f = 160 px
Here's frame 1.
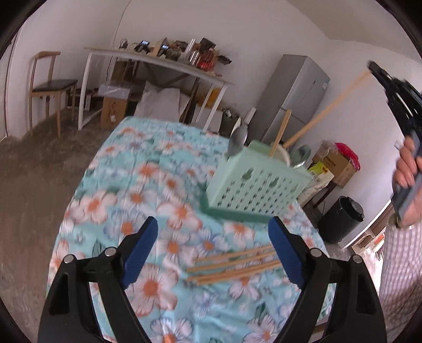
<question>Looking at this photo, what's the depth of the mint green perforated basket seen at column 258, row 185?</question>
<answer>260 mm.</answer>
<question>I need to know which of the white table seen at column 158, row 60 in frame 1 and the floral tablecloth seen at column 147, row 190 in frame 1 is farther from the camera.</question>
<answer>The white table.</answer>
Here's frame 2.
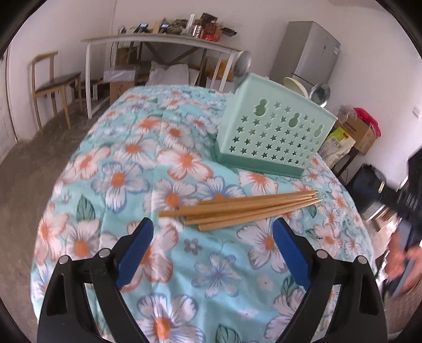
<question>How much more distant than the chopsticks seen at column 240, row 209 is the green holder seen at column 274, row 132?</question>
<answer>35 mm.</answer>
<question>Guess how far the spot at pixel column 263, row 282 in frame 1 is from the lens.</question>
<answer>204 mm.</answer>
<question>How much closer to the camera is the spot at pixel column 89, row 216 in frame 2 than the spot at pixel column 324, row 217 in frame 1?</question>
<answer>1182 mm.</answer>
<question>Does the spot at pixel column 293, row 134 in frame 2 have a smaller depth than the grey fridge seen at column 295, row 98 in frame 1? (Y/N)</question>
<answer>Y.</answer>
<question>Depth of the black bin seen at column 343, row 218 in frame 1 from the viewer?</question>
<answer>1060 mm.</answer>
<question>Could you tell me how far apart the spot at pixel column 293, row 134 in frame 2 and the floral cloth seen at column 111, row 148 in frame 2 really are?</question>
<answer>256 mm.</answer>
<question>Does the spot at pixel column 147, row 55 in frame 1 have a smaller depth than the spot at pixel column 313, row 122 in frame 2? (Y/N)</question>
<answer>N.</answer>
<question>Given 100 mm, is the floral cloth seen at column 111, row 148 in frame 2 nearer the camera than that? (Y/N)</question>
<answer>N.</answer>
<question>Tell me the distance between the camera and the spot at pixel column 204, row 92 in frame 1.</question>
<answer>1923 mm.</answer>
